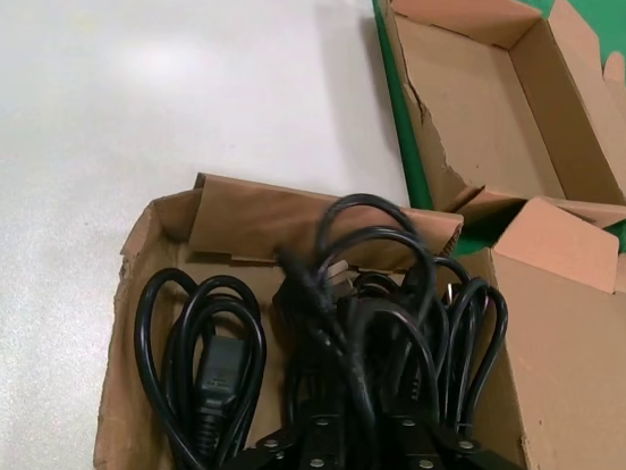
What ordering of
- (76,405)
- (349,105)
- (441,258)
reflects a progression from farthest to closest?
1. (349,105)
2. (441,258)
3. (76,405)

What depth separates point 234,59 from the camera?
1.147 ft

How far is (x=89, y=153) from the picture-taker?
0.905ft

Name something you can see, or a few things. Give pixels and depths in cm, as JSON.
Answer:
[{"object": "empty box", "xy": [474, 105], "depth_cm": 43.3}]

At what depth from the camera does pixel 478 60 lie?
1.535 feet

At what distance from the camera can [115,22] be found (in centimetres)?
32.5

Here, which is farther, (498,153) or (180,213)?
(498,153)

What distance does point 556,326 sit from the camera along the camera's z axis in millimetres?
332

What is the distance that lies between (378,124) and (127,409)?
0.930 feet

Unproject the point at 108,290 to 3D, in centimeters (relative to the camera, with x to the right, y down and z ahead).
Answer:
(-11.2, 3.0, 24.6)

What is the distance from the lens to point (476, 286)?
0.887 feet

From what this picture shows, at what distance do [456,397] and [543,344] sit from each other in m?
0.102

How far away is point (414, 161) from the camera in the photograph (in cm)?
36.3

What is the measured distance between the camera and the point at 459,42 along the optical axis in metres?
0.467

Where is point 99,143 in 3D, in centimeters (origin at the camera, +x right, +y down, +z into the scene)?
(-13.3, -5.7, 28.1)

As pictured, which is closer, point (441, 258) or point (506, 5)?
point (441, 258)

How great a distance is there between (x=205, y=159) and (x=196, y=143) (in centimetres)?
1.3

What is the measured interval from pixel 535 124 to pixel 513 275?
0.225 meters
